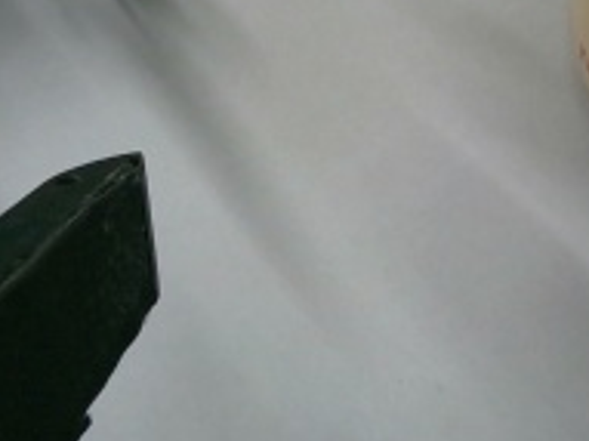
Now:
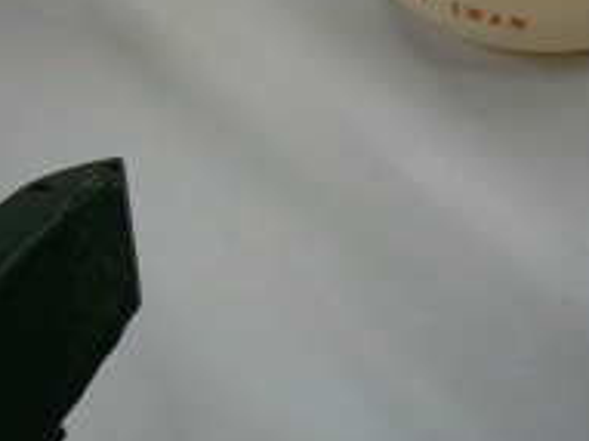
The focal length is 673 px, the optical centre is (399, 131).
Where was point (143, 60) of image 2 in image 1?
[326, 159]
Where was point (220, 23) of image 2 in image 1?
[407, 123]
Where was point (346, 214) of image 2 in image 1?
[567, 373]
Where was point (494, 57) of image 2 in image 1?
out of view
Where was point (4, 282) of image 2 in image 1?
on the gripper
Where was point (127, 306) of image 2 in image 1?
on the gripper
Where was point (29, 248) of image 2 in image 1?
on the gripper
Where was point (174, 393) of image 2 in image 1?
out of view
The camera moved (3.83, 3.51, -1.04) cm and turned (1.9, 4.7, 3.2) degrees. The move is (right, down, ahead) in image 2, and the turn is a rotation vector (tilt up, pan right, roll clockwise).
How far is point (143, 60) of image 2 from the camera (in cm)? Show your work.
Same point in image 1: (326, 159)
Lens distortion: small
Without the rotation = (326, 159) rotated by (-1.9, -4.7, -3.2) degrees = (272, 188)
Disparity in x = 272 - 143 = 129 px
Pixels from centre = 272 - 399 = -127 px
Depth = (focal length * move right - pixels from centre * move ahead) / disparity = (673 * 3.83 - (-127) * (-1.04)) / 129 = (2577.59 - 132.08) / 129 = 2445.51 / 129 = 19.0 cm
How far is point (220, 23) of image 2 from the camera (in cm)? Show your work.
Same point in image 1: (407, 123)
Lens distortion: small
Without the rotation = (407, 123) rotated by (-1.9, -4.7, -3.2) degrees = (352, 146)
Disparity in x = 352 - 220 = 132 px
Pixels from centre = 352 - 399 = -47 px
Depth = (focal length * move right - pixels from centre * move ahead) / disparity = (673 * 3.83 - (-47) * (-1.04)) / 132 = (2577.59 - 48.88) / 132 = 2528.71 / 132 = 19.2 cm
